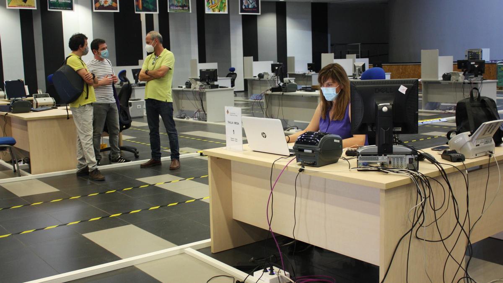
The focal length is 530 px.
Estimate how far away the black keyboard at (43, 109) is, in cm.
673.0
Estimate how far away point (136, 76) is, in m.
13.906
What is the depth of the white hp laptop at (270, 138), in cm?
320.5
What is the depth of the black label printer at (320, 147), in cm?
282.2
